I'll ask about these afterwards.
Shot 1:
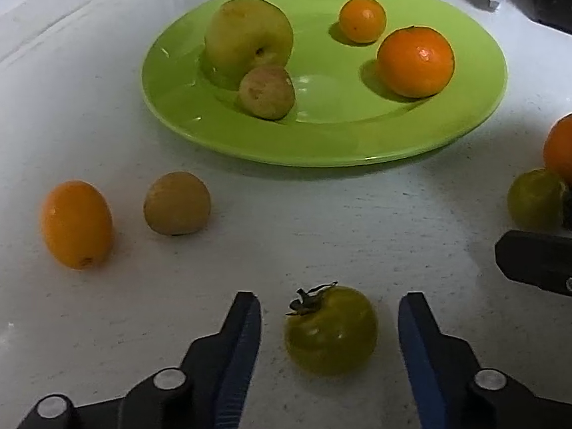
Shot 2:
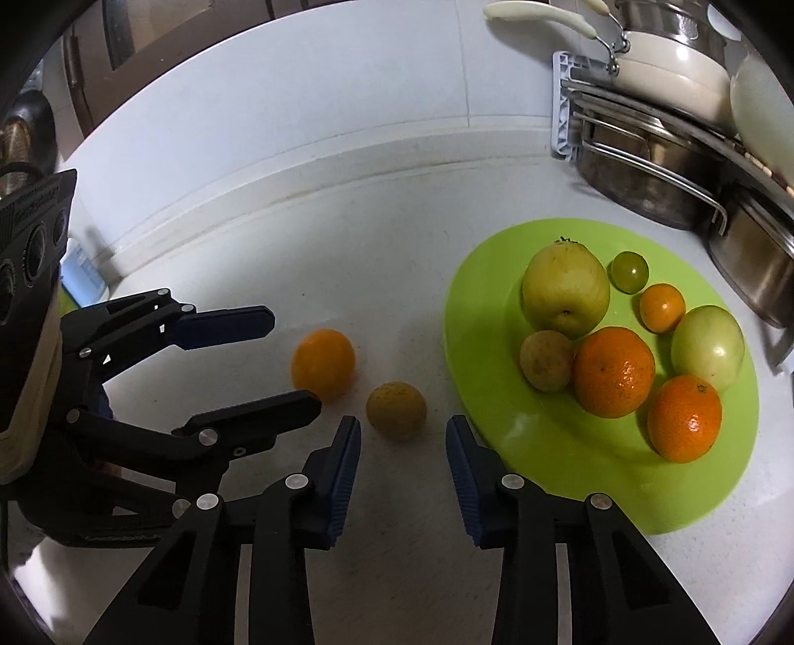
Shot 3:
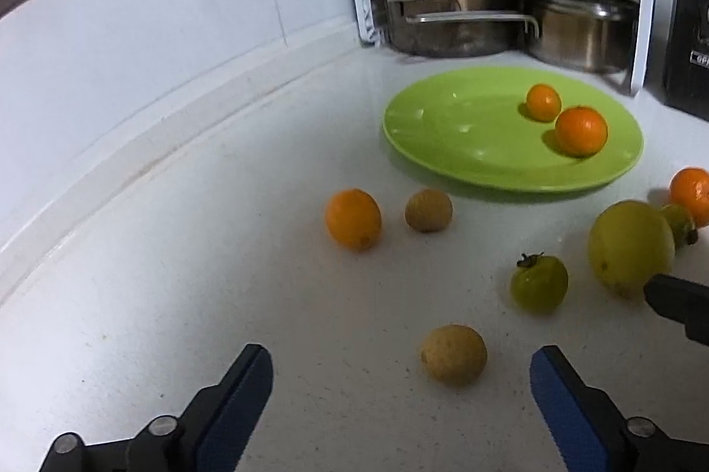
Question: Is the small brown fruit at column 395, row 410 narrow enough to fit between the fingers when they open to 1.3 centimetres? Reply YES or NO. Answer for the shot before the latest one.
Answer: NO

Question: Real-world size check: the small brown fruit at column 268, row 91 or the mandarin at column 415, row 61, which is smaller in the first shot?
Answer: The small brown fruit

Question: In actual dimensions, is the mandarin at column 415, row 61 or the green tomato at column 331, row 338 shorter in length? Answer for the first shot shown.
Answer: The green tomato

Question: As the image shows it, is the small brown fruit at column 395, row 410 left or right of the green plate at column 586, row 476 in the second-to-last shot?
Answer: Left

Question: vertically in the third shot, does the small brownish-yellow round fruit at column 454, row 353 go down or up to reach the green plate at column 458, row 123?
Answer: Up

